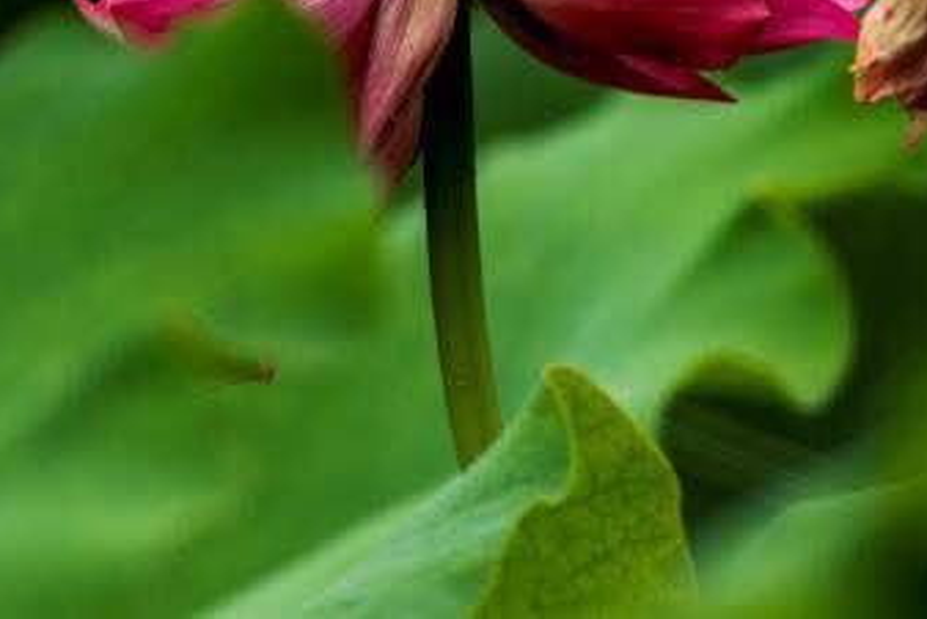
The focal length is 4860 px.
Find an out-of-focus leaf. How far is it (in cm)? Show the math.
Pixel: (532, 499)
Opposite edges: (218, 614), (675, 482)
Size in the image = sqrt((675 - 218)^2 + (614 - 482)^2) = 476 px
Real size ≈ 11.4 cm
Distance from the camera = focal length * real size / size in the image = 4860 * 11.4 / 476 = 116.4 cm
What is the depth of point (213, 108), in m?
1.00
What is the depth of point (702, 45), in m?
1.11
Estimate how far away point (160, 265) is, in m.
1.05
